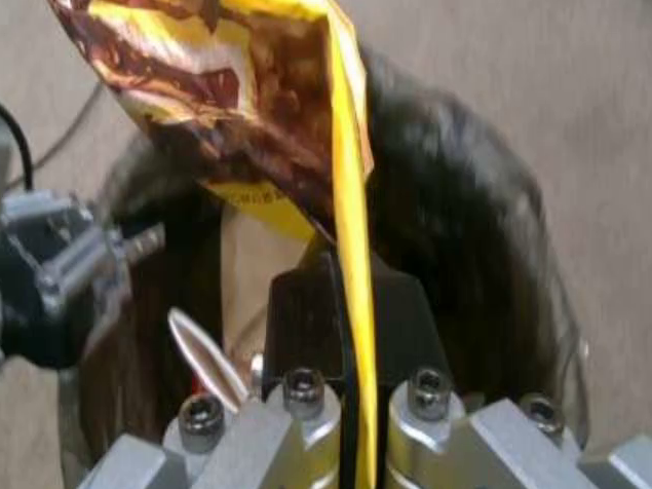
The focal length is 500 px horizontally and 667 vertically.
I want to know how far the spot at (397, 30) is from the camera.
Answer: 71.8 centimetres
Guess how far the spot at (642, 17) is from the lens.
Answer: 63.2 centimetres
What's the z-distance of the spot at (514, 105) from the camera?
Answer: 63.5 centimetres
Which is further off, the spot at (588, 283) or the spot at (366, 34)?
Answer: the spot at (366, 34)
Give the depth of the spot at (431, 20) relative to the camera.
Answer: 71.0 centimetres
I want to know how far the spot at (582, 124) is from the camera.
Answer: 60.3 centimetres
